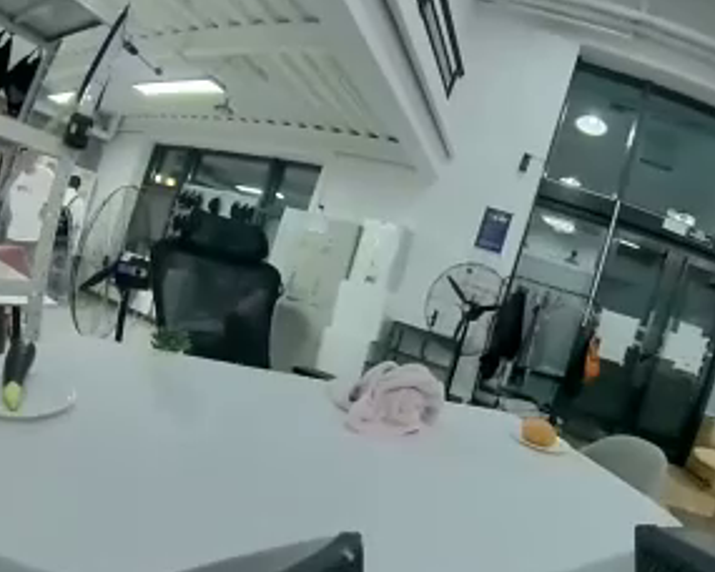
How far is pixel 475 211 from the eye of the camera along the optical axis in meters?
3.887

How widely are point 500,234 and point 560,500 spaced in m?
3.586

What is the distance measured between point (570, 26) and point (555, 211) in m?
2.432

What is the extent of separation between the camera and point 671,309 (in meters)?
3.113

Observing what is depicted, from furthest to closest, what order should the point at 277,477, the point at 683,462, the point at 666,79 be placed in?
the point at 666,79 → the point at 683,462 → the point at 277,477

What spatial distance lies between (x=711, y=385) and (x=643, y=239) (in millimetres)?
1854

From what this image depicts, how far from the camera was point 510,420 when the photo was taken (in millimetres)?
909

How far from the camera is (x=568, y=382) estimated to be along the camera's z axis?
3.281 m

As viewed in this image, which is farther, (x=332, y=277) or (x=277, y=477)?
(x=332, y=277)

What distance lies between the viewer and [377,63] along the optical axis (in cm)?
242.4

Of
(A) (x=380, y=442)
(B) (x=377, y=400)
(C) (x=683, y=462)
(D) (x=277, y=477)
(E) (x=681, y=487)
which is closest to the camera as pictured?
(D) (x=277, y=477)

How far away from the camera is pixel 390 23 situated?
7.538 ft

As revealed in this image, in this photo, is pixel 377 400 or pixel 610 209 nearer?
pixel 377 400

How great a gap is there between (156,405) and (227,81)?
13.964ft

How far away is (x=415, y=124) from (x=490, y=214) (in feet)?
4.144

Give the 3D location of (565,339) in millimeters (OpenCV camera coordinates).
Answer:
(2113, 523, 3456)

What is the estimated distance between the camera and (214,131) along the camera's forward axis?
17.721 ft

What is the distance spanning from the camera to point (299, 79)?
3545mm

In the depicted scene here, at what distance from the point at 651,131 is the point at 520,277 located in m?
2.484

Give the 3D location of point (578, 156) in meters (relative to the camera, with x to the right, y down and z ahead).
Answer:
(2.376, -1.586, 3.770)

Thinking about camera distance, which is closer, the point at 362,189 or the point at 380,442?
the point at 380,442

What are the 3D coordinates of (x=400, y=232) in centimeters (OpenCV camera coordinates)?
(40.8, -54.3, 385.0)

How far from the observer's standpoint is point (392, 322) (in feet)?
12.662
